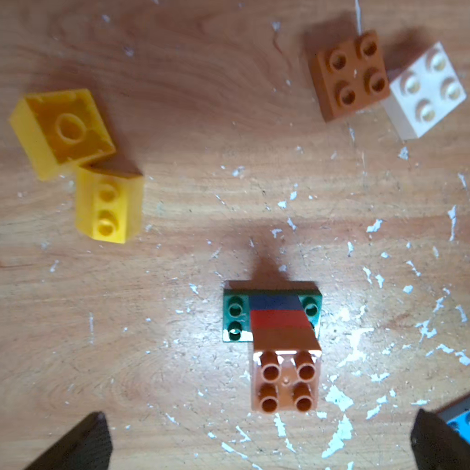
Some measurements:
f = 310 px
1. When the yellow brick located at (58,123) is dragged toward the photo's centre, which side of it leads, right or left?
right
2. Which vertical edge of the picture, left or right, is nearest to the yellow brick located at (58,123)?
left
